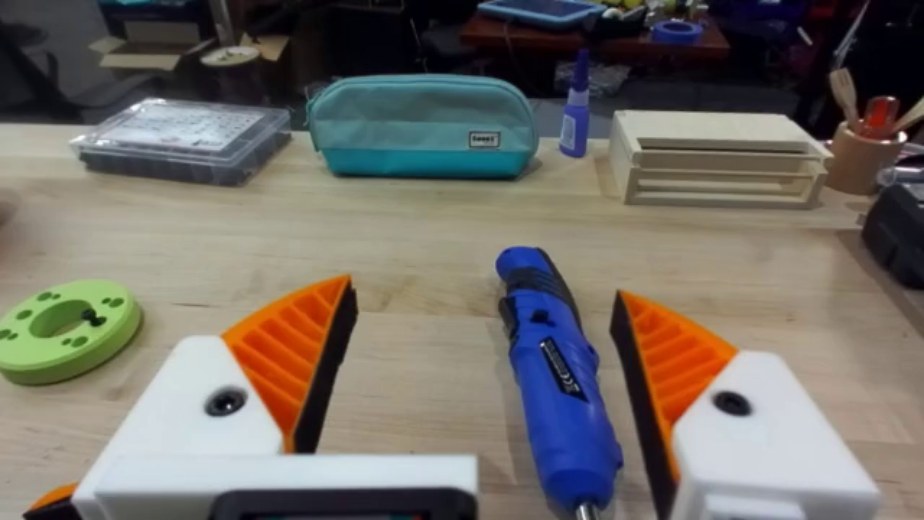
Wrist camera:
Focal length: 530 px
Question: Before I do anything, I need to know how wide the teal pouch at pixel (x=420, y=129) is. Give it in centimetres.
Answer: 10.5 centimetres

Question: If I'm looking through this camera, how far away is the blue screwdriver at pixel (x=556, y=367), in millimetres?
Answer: 311 millimetres

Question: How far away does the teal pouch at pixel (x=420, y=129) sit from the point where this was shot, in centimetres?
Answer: 55.7 centimetres

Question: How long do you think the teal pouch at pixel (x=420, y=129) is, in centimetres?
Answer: 24.1 centimetres

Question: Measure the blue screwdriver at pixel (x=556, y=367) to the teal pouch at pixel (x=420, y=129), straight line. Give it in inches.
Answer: 13.1 inches

